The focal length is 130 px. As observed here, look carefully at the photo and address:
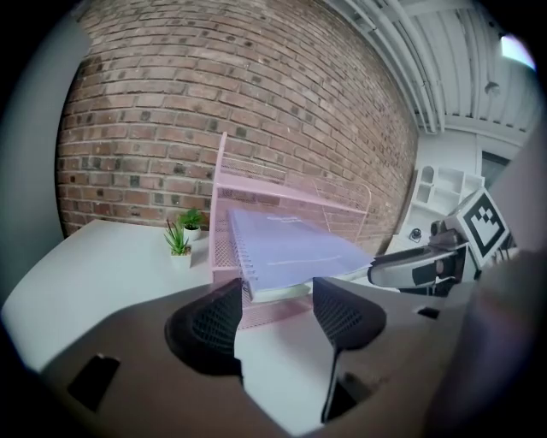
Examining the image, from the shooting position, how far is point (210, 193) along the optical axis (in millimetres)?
453

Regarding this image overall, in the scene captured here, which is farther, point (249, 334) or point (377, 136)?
point (377, 136)

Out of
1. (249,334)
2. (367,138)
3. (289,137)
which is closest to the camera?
(249,334)

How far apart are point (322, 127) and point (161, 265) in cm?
82.8

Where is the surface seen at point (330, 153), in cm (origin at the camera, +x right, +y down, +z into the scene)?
(29.5, -34.0, 61.9)

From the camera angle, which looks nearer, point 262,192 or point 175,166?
point 262,192

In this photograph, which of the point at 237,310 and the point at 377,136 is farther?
the point at 377,136

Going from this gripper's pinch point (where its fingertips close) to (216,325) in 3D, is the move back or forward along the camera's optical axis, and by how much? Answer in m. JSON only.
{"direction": "back", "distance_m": 0.053}

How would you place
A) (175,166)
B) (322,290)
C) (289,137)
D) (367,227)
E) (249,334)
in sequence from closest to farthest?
(322,290) → (249,334) → (175,166) → (289,137) → (367,227)

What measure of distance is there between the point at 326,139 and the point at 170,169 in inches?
27.83

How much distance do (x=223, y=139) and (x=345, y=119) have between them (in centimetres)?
82.9

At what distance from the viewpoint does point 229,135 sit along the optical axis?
0.41m

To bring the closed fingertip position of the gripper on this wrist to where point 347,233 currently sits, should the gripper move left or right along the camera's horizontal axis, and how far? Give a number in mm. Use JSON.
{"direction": "right", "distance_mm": 133}

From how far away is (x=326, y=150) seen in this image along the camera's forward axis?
602 mm

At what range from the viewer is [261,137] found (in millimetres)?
456

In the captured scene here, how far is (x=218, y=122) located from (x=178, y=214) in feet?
1.21

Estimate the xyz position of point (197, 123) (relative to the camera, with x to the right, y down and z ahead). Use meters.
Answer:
(-0.269, -0.322, 0.346)

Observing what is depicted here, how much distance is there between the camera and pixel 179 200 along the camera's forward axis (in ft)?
1.34

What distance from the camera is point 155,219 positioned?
1.274 feet

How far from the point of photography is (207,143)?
1.270 feet

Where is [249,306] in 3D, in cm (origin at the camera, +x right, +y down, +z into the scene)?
(-5.1, 18.4, 23.0)

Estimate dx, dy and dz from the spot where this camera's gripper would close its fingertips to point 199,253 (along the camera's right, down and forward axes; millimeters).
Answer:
(-233, 56, 234)

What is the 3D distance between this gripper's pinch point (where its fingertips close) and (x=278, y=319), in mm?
187

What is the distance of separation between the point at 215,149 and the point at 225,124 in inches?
3.83

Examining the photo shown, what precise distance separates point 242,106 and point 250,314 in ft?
2.06

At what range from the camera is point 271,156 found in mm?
501

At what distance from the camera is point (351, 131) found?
627 mm
